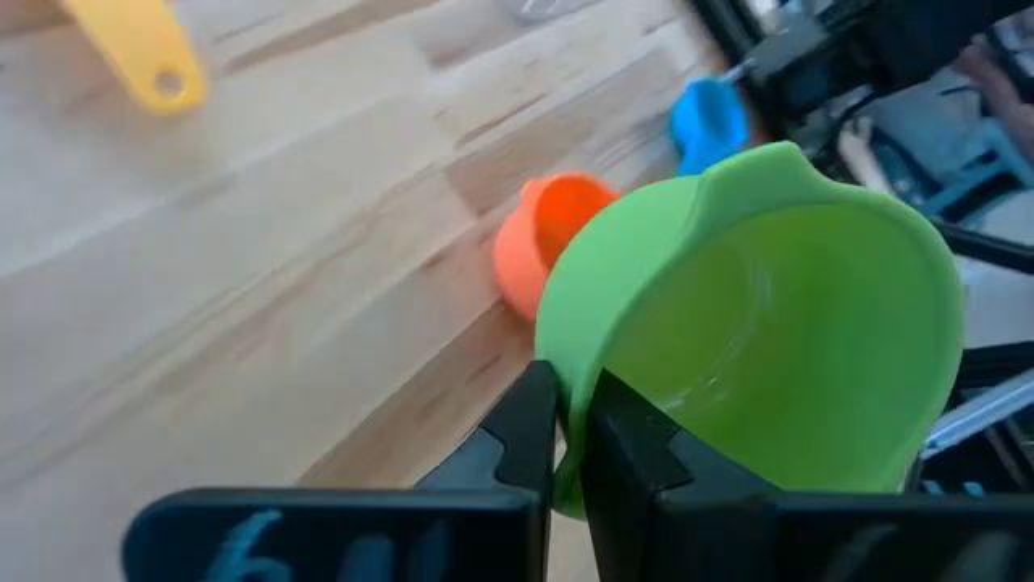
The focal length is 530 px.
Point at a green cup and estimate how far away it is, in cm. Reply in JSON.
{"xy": [755, 290], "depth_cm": 14.2}
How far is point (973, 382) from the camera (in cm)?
57.2
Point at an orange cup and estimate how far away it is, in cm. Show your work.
Position in the image: (566, 199)
Edges: (502, 292), (583, 173)
Apparent size = sqrt((583 - 502)**2 + (292 - 173)**2) = 144 px
True size ~ 8.4 cm
Distance from the camera = focal length * true size / apparent size = 530 * 8.4 / 144 = 30.9 cm
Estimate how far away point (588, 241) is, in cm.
11.7
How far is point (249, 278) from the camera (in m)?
0.248
